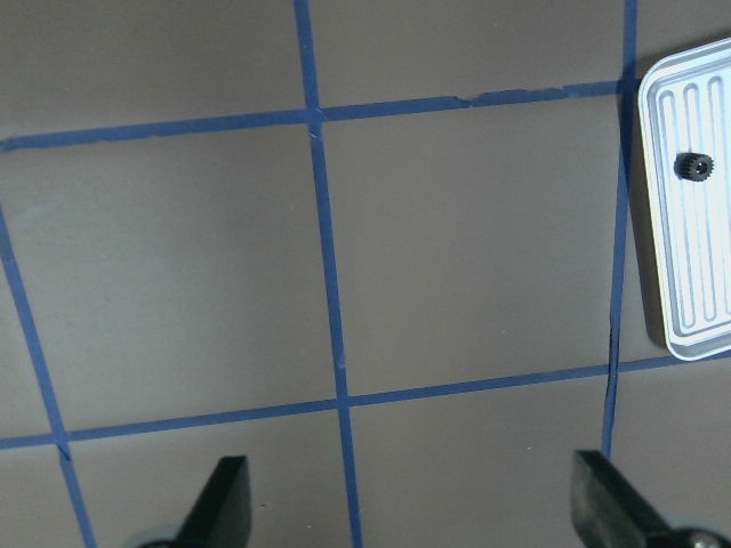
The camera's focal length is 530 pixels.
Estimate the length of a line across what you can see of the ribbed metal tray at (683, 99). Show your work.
Real size ≈ 26.2 cm
Opposite edges: (684, 51), (684, 359)
Apparent size = 359 - 51 = 308 px
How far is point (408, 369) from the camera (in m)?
0.457
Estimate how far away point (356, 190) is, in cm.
40.7
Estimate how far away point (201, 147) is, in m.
0.387
